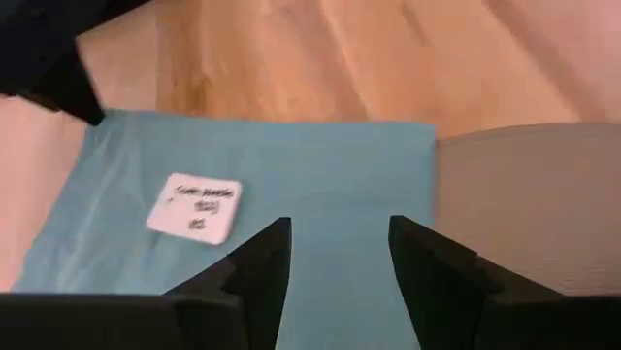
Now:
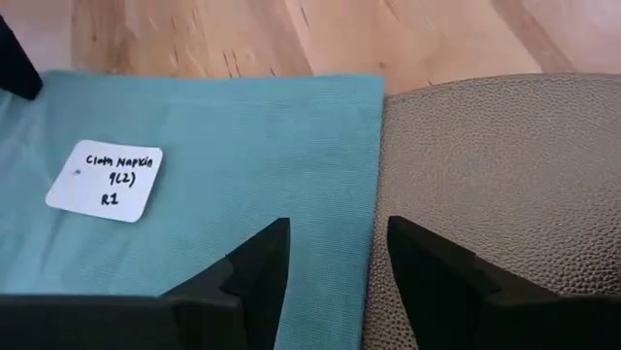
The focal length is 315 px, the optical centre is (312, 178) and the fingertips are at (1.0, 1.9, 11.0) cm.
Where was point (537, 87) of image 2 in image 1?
[570, 135]
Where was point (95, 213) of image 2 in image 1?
[187, 235]
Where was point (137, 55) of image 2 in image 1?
[213, 99]
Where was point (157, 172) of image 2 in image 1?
[238, 201]
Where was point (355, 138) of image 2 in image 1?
[409, 176]
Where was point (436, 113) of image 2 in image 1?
[482, 155]
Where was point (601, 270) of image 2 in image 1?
out of view
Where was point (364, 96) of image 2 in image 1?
[417, 140]
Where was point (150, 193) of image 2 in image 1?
[233, 220]
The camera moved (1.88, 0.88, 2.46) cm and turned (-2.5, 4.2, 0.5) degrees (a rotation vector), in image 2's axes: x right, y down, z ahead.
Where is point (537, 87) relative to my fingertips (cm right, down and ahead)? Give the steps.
Match in image 1: (570, 135)
Lens distortion: small
Corrected for the turn = (570, 135) rotated by (2.5, -4.2, -0.5) degrees = (535, 122)
Disparity in y = 122 − 87 = 35 px
Pixels from centre = 122 − 178 = -56 px
Depth = (focal length × move down − pixels from centre × move ahead) / disparity = (315 × 0.88 − (-56) × 2.46) / 35 = (277.2 − (-137.76)) / 35 = 414.96 / 35 = 11.9 cm
Right of the camera = (x − centre x) × depth / focal length = (537 − 312) × 11.9 / 315 = 8.5 cm
Down from the camera = (y − centre y) × depth / focal length = (87 − 178) × 11.9 / 315 = -3.4 cm
Offset = (right, down, depth) − fingertips = (8.5, -3.4, 11.9) − (1.0, 1.9, 11.0) = (7.5, -5.3, 0.9) cm
Would closing now pinch that exact spot? no
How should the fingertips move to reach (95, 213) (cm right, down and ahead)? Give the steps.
Match in image 1: (187, 235)
Lens distortion: small
Corrected for the turn = (187, 235) rotated by (2.5, -4.2, -0.5) degrees = (161, 224)
Disparity in x = 161 − 95 = 66 px
Pixels from centre = 161 − 312 = -151 px
Depth = (focal length × move right − pixels from centre × move ahead) / disparity = (315 × 1.88 − (-151) × 2.46) / 66 = (592.2 − (-371.46)) / 66 = 963.66 / 66 = 14.6 cm
Right of the camera ≈ -10.2 cm
Down from the camera ≈ 1.7 cm
Offset = (right, down, depth) − fingertips = (-10.2, 1.7, 14.6) − (1.0, 1.9, 11.0) = (-11.2, -0.2, 3.6) cm
Would closing now pinch that exact spot? no
